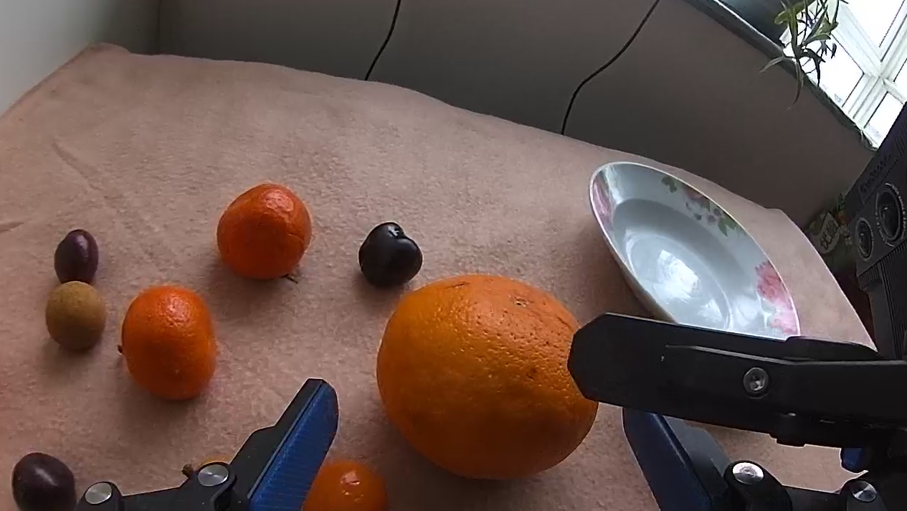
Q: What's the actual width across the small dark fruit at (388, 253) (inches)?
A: Best guess: 1.0 in.
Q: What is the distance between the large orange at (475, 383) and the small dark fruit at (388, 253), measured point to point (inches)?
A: My estimate is 3.4 in.
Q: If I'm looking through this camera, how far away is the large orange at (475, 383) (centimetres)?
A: I'd say 10.9 cm.
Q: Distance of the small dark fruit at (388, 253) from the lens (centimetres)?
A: Roughly 17.9 cm from the viewpoint.
